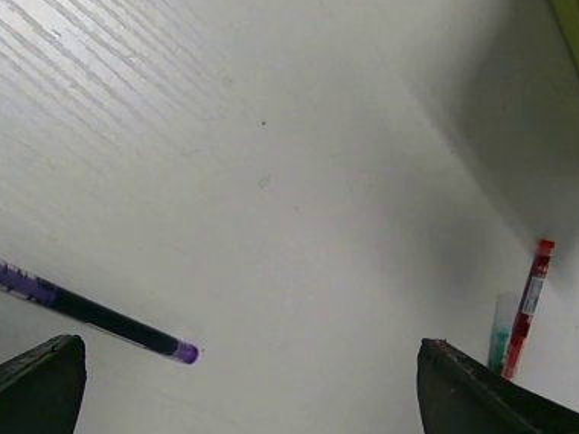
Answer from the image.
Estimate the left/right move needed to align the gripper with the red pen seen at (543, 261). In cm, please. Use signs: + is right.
21.1

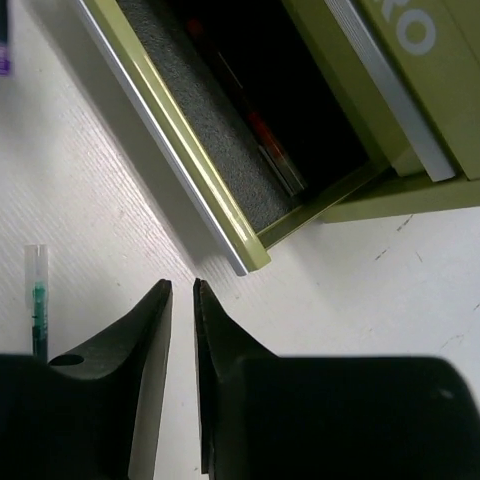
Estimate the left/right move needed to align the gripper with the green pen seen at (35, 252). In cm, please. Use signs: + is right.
-10.9

